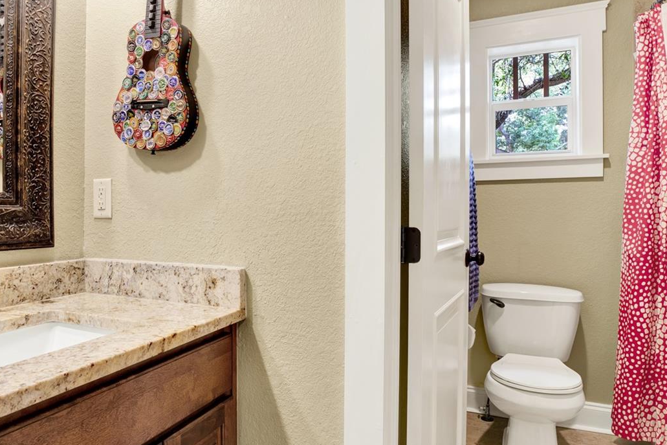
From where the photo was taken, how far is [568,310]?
2.62 m

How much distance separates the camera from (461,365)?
1.87m

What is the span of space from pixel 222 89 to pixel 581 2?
233 cm

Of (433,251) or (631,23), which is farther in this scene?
(631,23)

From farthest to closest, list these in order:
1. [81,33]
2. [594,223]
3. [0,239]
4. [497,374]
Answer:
[594,223], [497,374], [81,33], [0,239]

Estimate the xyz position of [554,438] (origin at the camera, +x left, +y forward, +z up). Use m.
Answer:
(-0.93, 2.25, -0.92)

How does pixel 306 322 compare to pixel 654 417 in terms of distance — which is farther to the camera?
pixel 654 417

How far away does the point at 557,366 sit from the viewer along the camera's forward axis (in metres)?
2.40

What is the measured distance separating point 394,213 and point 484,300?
1.75 meters

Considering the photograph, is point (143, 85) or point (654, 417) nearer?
point (143, 85)

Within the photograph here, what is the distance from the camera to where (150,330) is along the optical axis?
989mm

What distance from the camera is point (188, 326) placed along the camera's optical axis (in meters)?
1.03

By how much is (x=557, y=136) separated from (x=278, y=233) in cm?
224

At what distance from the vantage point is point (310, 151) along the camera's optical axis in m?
1.20

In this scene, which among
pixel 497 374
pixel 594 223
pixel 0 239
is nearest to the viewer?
pixel 0 239

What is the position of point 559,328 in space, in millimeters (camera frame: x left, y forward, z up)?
(-1108, 2617, -528)

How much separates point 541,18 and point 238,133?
2.25 meters

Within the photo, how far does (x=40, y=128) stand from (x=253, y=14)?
69 cm

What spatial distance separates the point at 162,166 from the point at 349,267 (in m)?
0.62

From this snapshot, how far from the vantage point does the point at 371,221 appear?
114 centimetres

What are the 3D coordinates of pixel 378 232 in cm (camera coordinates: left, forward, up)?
(-10, 114, -2)

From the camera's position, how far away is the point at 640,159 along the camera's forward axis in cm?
244

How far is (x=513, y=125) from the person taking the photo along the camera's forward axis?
299 centimetres
